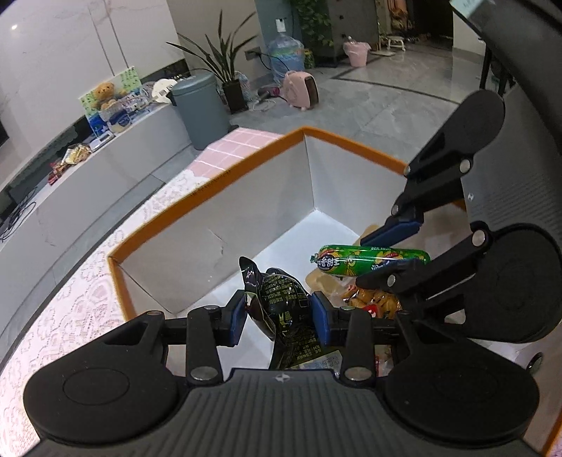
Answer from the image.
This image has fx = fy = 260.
Given the grey-green bin near (200, 105) and the open box near (211, 190), return the one closer to the camera. Answer: The open box.
What distance is the potted plant near (228, 70) from the camera at, in millimeters? A rough figure will do. Say it as you would aloud. Answer: One thousand four hundred twelve millimetres.
Camera distance of the dark green-black snack packet near (281, 302), in millimeters? A rough figure will do. Say it as you would aloud. Answer: One hundred twenty-nine millimetres.
